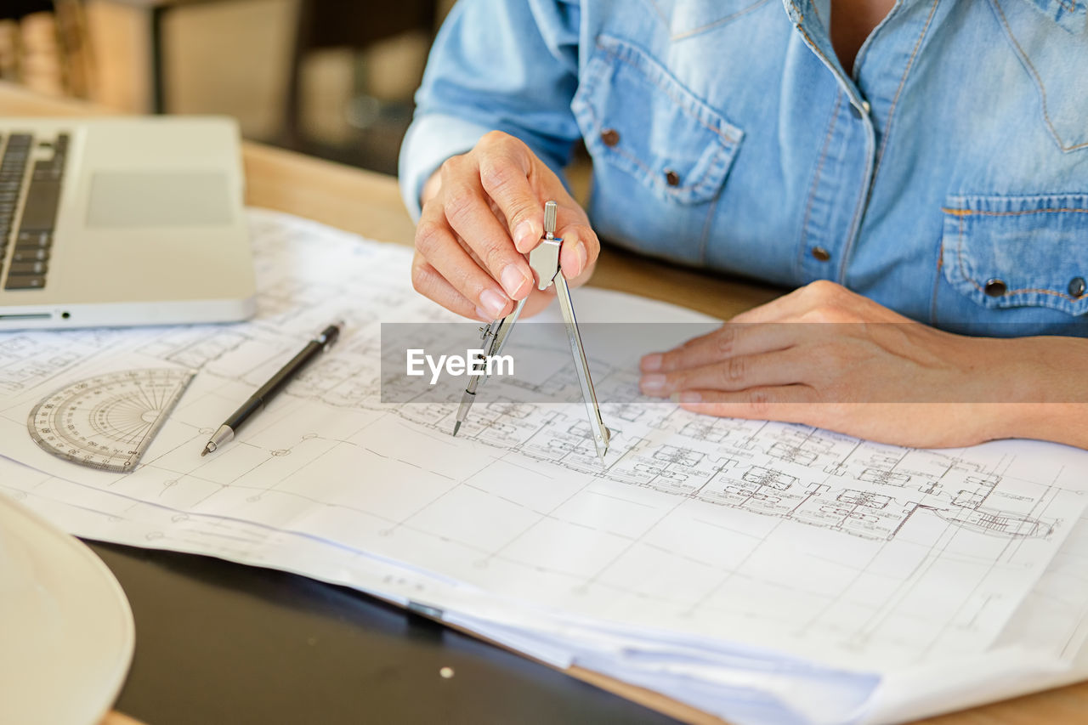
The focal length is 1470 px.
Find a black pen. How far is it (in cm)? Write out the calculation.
Position in the image: (272, 387)
Edge pixels: (201, 454), (338, 325)
Apparent size = √((338 − 201)² + (454 − 325)²) = 188 px
Real size ≈ 9.5 cm
Distance = focal length × real size / apparent size = 1470 × 9.5 / 188 = 74.3 cm
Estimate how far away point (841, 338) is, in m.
0.768
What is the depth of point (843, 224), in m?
0.851
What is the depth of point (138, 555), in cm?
63.7
